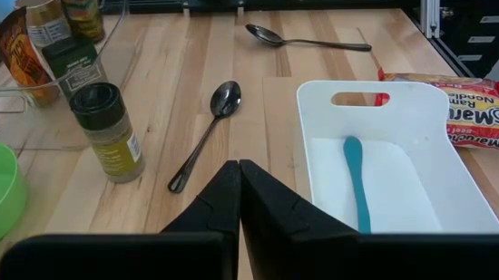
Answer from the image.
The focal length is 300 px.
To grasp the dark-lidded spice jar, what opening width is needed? approximately 39 mm
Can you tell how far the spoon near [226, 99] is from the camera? approximately 378 mm
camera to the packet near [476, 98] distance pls approximately 308 mm
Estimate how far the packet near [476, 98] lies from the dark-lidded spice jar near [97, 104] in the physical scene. approximately 383 mm
